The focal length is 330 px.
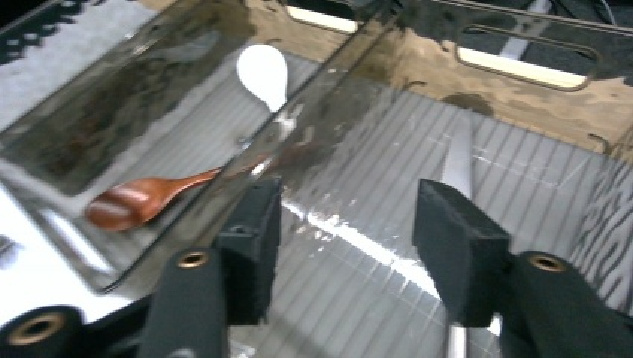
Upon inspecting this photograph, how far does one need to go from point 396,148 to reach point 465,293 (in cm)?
18.7

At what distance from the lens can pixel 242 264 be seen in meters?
0.069

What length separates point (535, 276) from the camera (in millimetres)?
60

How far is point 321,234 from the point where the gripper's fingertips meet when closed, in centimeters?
11.2

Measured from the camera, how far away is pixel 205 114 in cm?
31.0

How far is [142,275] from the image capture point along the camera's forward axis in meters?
0.152

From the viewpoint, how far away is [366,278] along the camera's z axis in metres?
0.200

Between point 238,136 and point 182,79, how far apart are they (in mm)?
83

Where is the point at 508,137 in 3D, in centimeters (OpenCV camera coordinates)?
(14.1, -3.0, 23.7)

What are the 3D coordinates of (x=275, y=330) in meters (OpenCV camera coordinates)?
(-0.025, 0.091, 0.195)

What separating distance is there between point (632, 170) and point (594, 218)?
30mm

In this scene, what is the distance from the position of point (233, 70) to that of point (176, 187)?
15.1cm

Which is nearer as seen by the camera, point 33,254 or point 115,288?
point 115,288

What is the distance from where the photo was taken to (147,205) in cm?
24.1

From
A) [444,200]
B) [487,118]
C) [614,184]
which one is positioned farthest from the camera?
[487,118]

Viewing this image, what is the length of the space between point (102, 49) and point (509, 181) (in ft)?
1.477

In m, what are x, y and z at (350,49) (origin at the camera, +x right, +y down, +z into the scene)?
(0.022, -0.084, 0.209)

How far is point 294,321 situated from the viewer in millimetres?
195

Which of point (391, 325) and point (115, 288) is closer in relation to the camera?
point (115, 288)

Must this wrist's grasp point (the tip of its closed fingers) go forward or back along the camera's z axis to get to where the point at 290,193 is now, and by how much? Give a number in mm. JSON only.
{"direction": "forward", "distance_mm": 99}

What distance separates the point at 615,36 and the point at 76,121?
0.362 metres

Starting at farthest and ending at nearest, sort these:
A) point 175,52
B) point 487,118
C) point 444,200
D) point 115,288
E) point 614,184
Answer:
point 175,52 → point 487,118 → point 614,184 → point 115,288 → point 444,200

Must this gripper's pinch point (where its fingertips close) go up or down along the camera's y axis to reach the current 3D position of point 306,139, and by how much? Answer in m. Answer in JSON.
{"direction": "up", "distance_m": 0.030}

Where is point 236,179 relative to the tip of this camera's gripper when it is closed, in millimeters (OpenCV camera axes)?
(-52, -6, 63)

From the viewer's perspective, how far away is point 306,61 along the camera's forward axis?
324 millimetres

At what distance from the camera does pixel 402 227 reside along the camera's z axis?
0.213 meters

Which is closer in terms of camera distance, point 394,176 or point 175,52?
point 394,176
